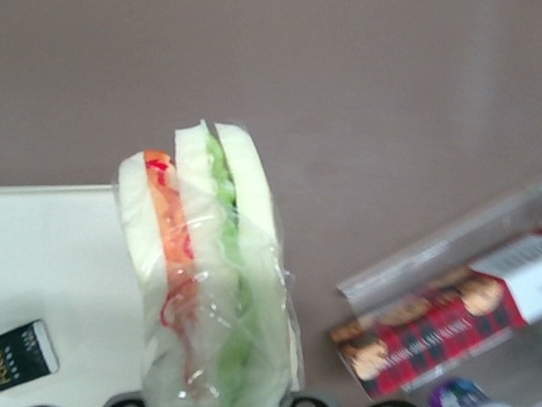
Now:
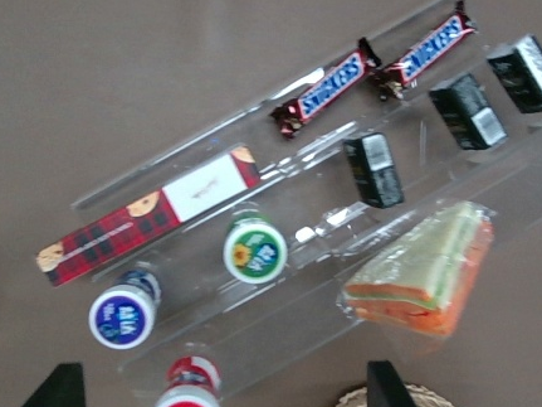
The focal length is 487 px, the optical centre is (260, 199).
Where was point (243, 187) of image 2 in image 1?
out of view
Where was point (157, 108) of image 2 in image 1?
[434, 186]
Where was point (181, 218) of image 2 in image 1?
[527, 318]
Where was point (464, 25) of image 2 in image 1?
out of view
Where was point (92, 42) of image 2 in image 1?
[366, 111]
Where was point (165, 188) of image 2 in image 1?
[509, 281]
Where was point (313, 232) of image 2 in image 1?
out of view
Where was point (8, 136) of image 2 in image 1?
hidden
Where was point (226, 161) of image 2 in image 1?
out of view
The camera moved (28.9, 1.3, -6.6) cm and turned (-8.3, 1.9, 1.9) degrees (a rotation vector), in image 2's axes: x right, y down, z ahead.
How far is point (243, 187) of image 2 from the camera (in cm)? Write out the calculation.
In image 1: out of view, so can't triangulate
Depth ≈ 48.3 cm
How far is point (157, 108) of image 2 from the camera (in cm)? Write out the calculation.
In image 1: (434, 186)
Lens distortion: small
With the camera's turn undone = (434, 186) rotated by (8.3, -1.9, -1.9) degrees = (417, 110)
Disparity in x = 417 − 157 = 260 px
Pixels from centre = 417 − 260 = 157 px
Depth = (focal length × move right − pixels from centre × move ahead) ÷ disparity = (487 × 28.9 − 157 × (-6.6)) ÷ 260 = (14074.3 − (-1036.2)) ÷ 260 = 15110.5 ÷ 260 = 58.1 cm
